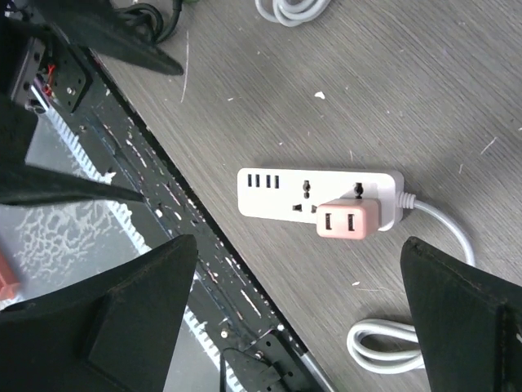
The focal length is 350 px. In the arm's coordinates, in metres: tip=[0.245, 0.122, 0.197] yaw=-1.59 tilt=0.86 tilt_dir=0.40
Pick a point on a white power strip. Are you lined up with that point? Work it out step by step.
White power strip: at (282, 193)
Going straight down, the gripper lands at: (369, 208)
Offset right in the image ~ -0.094 m
Offset up in the image ~ 0.003 m
Image right, in the arm's axes = (cos(yaw), sin(yaw)) = (cos(-1.59), sin(-1.59)) = (-0.019, -1.000)
Image up, in the arm's axes = (-sin(yaw), cos(yaw)) = (1.000, -0.019)
Move = offset right * image right + offset up * image up = -0.094 * (-0.019, -1.000) + 0.003 * (1.000, -0.019) = (0.005, 0.094) m
Goal = tip + move = (0.245, 0.122) + (0.005, 0.094) = (0.250, 0.216) m
Distance to move = sqrt(0.005**2 + 0.094**2) = 0.094 m
Lined up (within 0.02 m)? 0.094 >= 0.02, so no
